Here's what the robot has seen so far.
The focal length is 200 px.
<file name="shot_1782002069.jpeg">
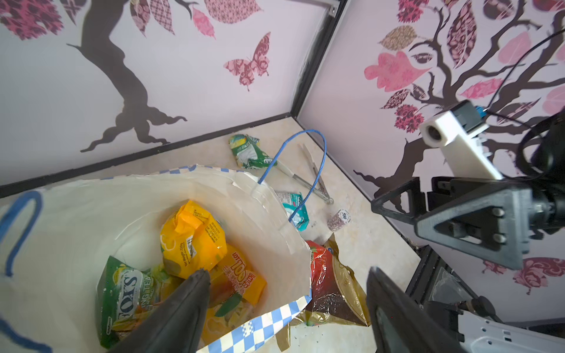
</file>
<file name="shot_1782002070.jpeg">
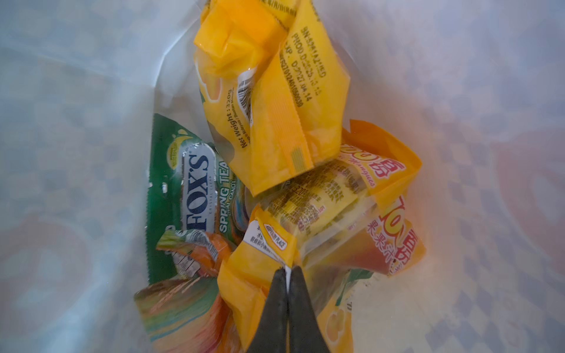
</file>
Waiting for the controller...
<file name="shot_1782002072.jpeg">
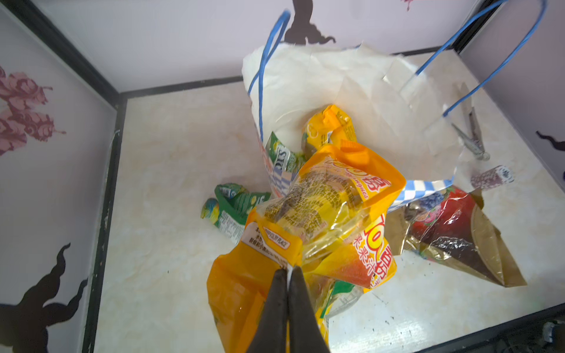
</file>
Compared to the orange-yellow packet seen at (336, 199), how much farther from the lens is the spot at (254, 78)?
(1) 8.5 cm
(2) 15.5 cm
(2)

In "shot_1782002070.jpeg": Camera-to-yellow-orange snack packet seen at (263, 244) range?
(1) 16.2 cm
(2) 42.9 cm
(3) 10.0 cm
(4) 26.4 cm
(3)

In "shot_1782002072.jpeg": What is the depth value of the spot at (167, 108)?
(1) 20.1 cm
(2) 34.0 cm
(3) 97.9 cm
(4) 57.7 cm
(4)

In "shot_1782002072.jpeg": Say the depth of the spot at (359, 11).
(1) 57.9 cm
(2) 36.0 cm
(1)

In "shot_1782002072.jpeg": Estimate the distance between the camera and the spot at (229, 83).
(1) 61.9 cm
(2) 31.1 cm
(1)

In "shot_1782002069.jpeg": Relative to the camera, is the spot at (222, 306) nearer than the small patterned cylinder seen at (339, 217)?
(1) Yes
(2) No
(1)

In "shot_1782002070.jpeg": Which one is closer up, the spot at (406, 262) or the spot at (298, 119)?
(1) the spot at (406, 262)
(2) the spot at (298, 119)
(2)

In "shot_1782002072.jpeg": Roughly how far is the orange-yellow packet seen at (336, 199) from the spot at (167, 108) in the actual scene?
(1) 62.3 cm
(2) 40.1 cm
(1)

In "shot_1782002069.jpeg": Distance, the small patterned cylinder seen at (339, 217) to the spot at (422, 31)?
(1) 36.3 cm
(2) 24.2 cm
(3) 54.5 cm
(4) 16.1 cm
(3)

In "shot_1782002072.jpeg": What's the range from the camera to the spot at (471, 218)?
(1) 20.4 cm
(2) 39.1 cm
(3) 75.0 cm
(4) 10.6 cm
(2)

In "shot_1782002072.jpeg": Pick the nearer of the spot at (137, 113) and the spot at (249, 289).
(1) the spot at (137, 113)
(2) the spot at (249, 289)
(2)

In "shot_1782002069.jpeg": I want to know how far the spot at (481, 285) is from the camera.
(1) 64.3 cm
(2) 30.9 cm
(1)

